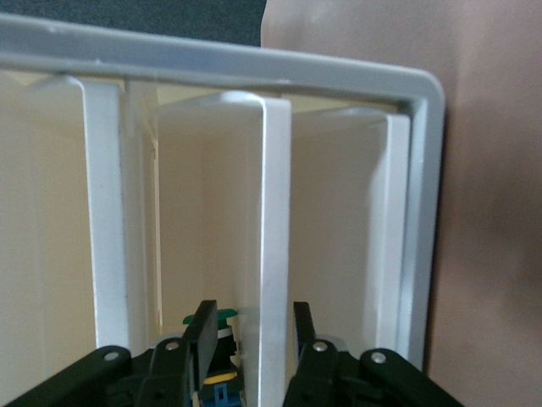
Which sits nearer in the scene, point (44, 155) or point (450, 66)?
point (450, 66)

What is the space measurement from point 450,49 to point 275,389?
0.183 meters

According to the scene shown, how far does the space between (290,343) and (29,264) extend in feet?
0.561

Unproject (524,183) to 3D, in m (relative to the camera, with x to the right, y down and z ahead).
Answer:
(0.099, -0.009, 0.128)

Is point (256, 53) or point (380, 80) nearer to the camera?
point (256, 53)

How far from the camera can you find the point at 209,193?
377 millimetres

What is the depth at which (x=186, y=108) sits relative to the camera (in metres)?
0.157

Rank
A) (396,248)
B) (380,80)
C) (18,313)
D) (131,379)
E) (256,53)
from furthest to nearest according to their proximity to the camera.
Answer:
(18,313) > (396,248) > (380,80) > (256,53) > (131,379)

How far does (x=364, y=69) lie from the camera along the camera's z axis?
14.4 cm

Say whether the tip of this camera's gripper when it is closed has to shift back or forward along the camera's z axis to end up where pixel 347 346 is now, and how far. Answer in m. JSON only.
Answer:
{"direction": "forward", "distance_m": 0.049}

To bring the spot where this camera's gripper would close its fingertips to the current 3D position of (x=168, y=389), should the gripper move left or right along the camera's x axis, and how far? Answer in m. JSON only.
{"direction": "left", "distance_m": 0.018}

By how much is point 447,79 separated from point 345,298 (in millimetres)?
141

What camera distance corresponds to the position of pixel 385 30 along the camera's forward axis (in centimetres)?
21.2

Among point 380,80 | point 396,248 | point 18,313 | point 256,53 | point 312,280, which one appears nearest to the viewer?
point 256,53

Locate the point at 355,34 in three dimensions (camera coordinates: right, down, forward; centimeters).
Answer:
(6.2, -13.1, 24.7)

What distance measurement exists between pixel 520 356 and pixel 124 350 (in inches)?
5.95

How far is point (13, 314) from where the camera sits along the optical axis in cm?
20.3

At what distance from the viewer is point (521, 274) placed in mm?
129

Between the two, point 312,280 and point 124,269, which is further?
point 312,280

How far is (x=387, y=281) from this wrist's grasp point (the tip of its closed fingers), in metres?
0.076

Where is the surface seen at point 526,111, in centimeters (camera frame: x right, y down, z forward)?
(9.9, -3.8, 12.8)

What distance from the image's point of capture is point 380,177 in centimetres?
17.3

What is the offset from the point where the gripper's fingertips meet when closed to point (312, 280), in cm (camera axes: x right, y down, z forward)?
(4.1, -0.3, 10.1)

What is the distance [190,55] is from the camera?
0.400ft

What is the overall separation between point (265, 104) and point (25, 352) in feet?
0.727

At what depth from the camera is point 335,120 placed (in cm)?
18.6

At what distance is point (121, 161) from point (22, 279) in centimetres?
14.1
